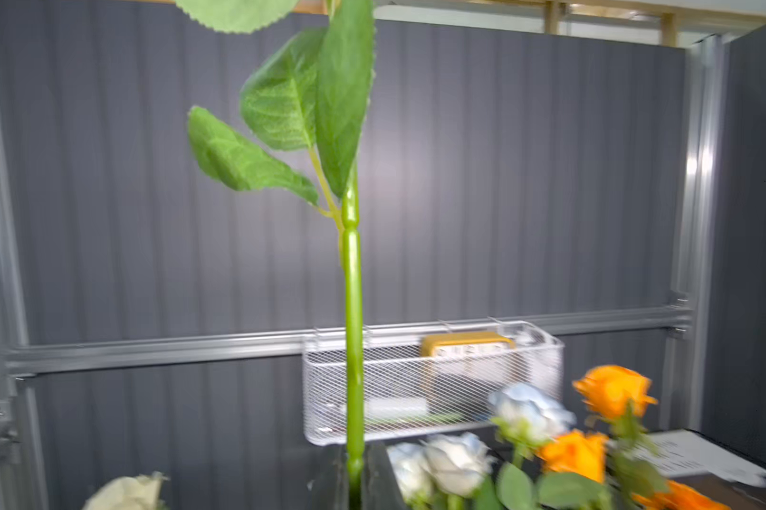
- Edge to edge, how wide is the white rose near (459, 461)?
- Approx. 2.4 inches
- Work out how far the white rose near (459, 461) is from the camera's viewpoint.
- Approx. 12.7 inches
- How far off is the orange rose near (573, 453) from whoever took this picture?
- Approx. 13.9 inches
